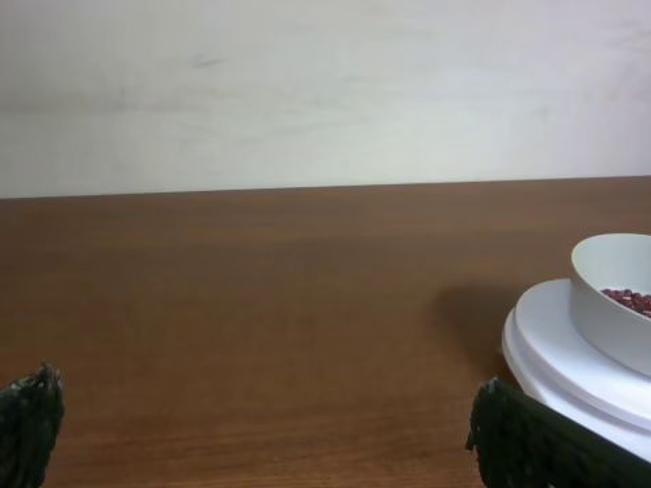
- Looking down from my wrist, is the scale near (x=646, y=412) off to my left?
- No.
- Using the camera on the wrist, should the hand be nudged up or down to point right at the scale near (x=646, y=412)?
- Down.
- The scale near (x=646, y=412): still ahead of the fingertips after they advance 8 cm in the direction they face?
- Yes.
